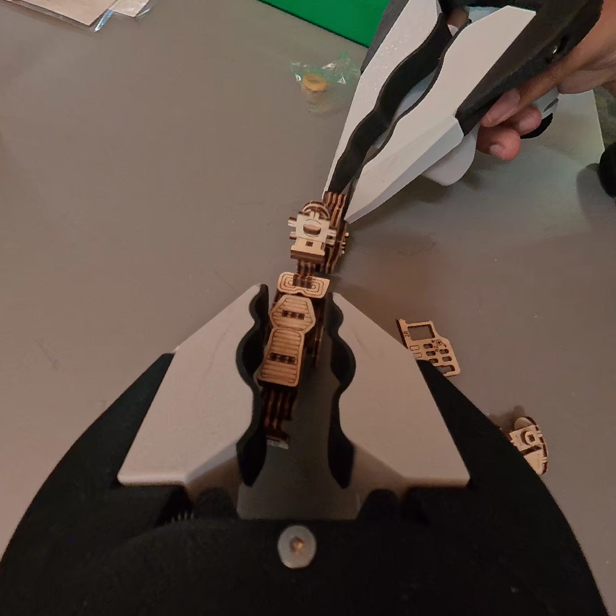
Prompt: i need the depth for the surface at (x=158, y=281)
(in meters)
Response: The camera is 0.175 m from the surface at (x=158, y=281).

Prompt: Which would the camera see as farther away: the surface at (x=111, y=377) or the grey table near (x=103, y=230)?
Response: The farther one is the grey table near (x=103, y=230).

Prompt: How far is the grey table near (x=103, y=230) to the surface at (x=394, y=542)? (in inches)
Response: Just about 7.9 in.

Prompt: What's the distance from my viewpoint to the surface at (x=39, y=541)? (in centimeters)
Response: Around 5.1 cm.

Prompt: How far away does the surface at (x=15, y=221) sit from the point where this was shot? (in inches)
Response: 6.8 in from the camera.

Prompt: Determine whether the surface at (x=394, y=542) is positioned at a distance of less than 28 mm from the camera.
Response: Nope

